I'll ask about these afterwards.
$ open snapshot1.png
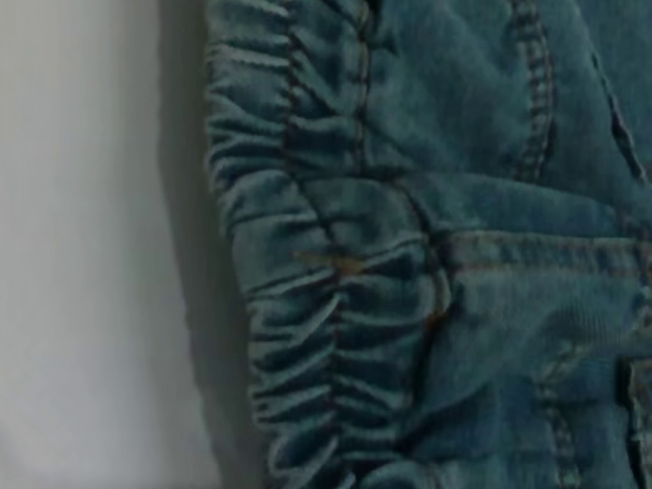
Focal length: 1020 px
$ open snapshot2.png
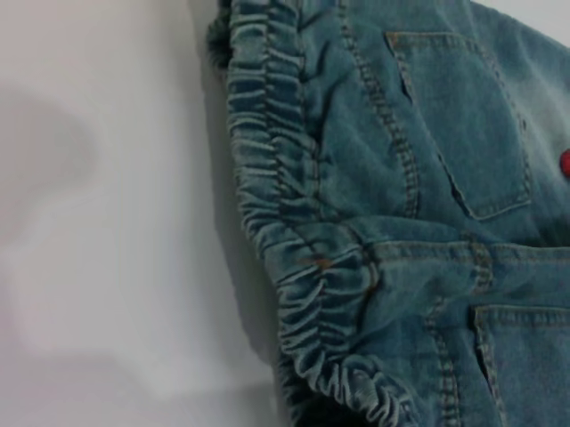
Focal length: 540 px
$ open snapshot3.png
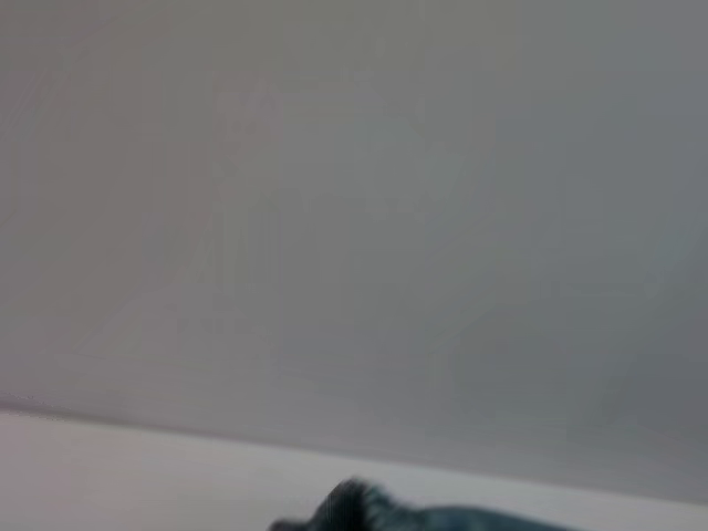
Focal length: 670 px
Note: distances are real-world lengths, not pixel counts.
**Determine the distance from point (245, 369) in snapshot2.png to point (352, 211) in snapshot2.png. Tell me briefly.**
The distance is about 10.9 cm.

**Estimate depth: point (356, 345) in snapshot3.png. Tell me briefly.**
38.1 cm from the camera.

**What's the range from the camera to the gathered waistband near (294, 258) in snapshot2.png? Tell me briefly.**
Looks like 27.3 cm.

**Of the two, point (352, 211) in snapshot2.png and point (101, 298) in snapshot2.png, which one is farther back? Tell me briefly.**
It's point (352, 211) in snapshot2.png.

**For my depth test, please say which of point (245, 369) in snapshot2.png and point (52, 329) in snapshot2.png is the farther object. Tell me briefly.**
Point (245, 369) in snapshot2.png, by depth.

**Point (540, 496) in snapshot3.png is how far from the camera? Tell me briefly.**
About 49.5 cm.

